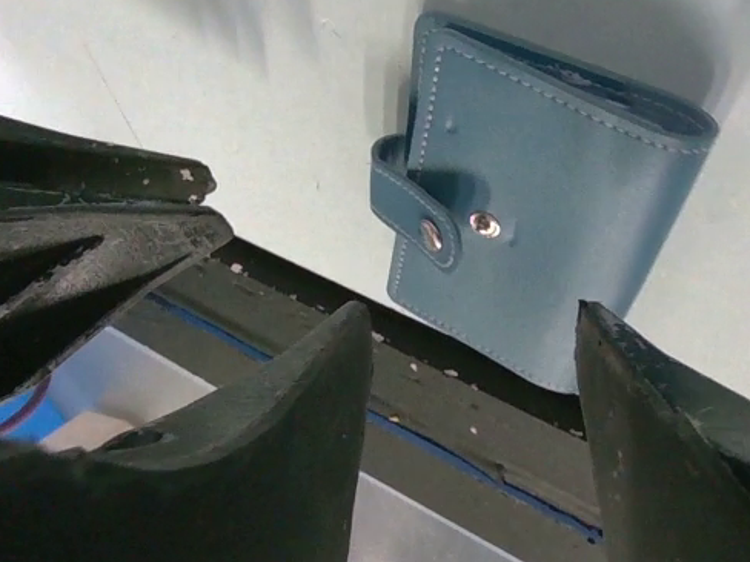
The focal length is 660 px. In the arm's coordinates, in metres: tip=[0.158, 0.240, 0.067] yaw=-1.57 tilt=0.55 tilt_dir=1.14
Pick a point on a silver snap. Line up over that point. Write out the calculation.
Silver snap: at (486, 226)
Spot straight below the gripper: (541, 228)
Error right in the picture: about -0.017 m
Error up in the picture: about -0.005 m
Picture right, in the arm's axes = (cos(yaw), sin(yaw)) = (cos(-1.57), sin(-1.57)) = (0.001, -1.000)
Picture up, in the arm's axes = (-sin(yaw), cos(yaw)) = (1.000, 0.001)
Move = error right * picture right + error up * picture up = -0.017 * (0.001, -1.000) + (-0.005) * (1.000, 0.001) = (-0.005, 0.017) m
Target = tip + move = (0.158, 0.240) + (-0.005, 0.017) = (0.153, 0.257) m
Distance to move = sqrt((-0.005)^2 + 0.017^2) = 0.018 m
Lined up to begin with (within 0.02 m)? 0.018 < 0.02, so yes
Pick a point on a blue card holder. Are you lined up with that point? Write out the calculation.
Blue card holder: at (535, 174)
Spot straight below the gripper: (541, 228)
Error right in the picture: about -0.003 m
Error up in the picture: about 0.016 m
Picture right, in the arm's axes = (cos(yaw), sin(yaw)) = (cos(-1.57), sin(-1.57)) = (0.001, -1.000)
Picture up, in the arm's axes = (-sin(yaw), cos(yaw)) = (1.000, 0.001)
Move = error right * picture right + error up * picture up = -0.003 * (0.001, -1.000) + 0.016 * (1.000, 0.001) = (0.016, 0.003) m
Target = tip + move = (0.158, 0.240) + (0.016, 0.003) = (0.174, 0.243) m
Distance to move = sqrt(0.016^2 + 0.003^2) = 0.016 m
Lined up (within 0.02 m)? 0.016 < 0.02, so yes
